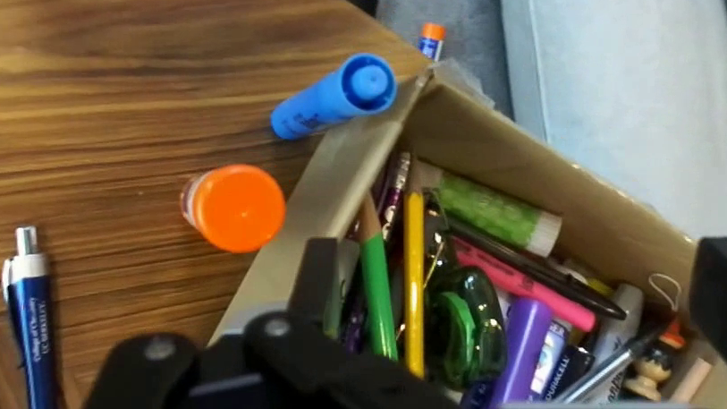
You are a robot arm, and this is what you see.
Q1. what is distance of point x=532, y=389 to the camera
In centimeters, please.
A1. Close to 27.6cm.

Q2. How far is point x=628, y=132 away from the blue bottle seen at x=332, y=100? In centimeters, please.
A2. Just about 56.7cm.

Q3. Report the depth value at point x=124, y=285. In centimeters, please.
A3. It's about 28.7cm away.

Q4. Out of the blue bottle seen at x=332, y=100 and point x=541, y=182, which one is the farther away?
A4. The farther one is point x=541, y=182.

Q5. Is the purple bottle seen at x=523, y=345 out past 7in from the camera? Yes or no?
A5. Yes.

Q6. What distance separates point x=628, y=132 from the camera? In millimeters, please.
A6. It's about 691mm away.

